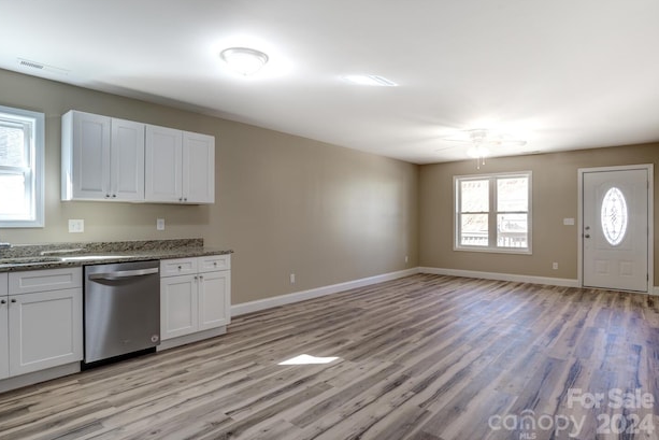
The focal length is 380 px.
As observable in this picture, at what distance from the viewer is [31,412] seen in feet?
8.05

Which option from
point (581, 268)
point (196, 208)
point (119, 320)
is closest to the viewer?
point (119, 320)

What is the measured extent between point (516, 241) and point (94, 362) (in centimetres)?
714

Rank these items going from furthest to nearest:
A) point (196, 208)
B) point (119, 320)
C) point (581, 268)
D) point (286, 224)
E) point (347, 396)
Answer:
point (581, 268) > point (286, 224) > point (196, 208) > point (119, 320) > point (347, 396)

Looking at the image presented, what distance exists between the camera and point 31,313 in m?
2.81

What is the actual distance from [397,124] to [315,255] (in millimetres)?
2366

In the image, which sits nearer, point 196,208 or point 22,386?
point 22,386

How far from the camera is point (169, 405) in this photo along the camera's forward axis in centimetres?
253

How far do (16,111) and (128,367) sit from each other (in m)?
2.38

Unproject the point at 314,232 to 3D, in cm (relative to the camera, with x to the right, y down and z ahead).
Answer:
(-24, 21, 599)

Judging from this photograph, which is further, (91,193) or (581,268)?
(581,268)

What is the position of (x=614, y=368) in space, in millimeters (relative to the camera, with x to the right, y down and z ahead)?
(2380, 1240, 3112)

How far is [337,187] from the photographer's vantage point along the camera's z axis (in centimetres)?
640

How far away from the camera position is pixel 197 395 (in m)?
2.67

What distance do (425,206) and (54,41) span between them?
7.27m

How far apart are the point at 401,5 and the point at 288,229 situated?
374 centimetres

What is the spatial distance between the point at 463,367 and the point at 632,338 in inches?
84.7

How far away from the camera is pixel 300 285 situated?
18.8ft

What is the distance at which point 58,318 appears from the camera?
9.61ft

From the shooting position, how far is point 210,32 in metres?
2.62

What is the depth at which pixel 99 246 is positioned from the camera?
12.1 ft

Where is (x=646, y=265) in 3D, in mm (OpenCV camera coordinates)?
(5191, 740, 6099)

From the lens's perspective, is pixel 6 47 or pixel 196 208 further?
pixel 196 208
